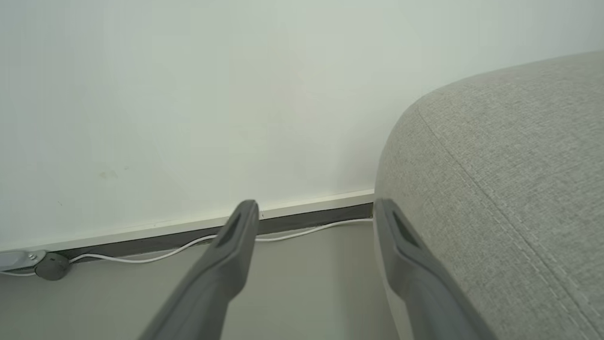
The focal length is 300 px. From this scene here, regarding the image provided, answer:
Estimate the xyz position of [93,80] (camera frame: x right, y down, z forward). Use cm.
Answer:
(-28.1, -12.1, 40.6)

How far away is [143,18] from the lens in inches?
14.45

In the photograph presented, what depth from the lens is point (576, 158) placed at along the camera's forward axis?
147mm

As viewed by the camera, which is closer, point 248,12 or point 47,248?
point 248,12

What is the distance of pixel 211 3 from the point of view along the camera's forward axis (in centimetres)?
36.2

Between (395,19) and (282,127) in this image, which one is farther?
(282,127)

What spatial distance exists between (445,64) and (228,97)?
30.5 cm

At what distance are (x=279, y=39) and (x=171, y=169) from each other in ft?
0.88

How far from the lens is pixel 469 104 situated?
0.23 meters

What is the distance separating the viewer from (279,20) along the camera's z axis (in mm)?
376

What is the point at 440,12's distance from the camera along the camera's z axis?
0.38m

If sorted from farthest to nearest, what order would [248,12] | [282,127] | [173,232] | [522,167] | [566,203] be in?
[173,232], [282,127], [248,12], [522,167], [566,203]

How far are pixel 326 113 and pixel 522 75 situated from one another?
259 mm

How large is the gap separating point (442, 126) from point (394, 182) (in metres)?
0.07

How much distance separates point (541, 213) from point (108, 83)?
1.590ft

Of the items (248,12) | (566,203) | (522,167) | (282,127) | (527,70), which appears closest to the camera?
(566,203)

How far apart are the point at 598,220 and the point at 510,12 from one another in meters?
0.36

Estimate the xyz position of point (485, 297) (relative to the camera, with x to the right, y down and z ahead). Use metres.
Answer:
(0.091, 0.063, 0.143)

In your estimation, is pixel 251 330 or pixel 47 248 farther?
pixel 47 248

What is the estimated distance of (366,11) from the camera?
374 millimetres

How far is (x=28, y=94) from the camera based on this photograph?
410 millimetres

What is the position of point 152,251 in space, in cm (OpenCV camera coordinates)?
(-28.8, 15.9, 57.3)
